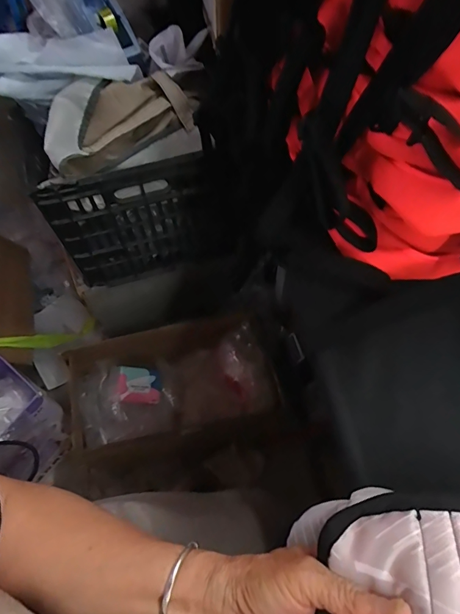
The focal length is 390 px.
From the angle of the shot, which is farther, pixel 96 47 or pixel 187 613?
pixel 96 47

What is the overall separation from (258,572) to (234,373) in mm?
605

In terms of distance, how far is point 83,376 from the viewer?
37.32 inches

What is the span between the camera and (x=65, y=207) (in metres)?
0.605

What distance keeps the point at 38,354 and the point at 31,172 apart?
609mm

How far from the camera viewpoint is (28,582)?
0.910ft

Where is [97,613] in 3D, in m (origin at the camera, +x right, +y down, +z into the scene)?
(-0.093, 0.215, 0.274)

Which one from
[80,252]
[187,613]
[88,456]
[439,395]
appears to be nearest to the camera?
[187,613]

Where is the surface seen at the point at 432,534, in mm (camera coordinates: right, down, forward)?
(117, 132, 227)

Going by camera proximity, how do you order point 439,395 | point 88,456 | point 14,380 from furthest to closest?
1. point 14,380
2. point 88,456
3. point 439,395

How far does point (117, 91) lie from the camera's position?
2.029ft

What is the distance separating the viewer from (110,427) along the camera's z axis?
2.926 feet

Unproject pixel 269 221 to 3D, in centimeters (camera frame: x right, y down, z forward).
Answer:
(4.1, -9.0, 41.2)

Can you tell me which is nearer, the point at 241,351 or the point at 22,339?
the point at 241,351

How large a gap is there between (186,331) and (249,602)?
2.278 feet

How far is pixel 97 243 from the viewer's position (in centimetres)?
69.8

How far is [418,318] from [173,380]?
0.730 m

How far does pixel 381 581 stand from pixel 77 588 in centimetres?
20.7

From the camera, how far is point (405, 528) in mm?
231

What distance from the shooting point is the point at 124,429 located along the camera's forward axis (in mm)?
895

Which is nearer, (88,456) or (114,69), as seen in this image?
(114,69)

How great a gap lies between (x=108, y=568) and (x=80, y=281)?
2.054ft

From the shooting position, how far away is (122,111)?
62.6 cm
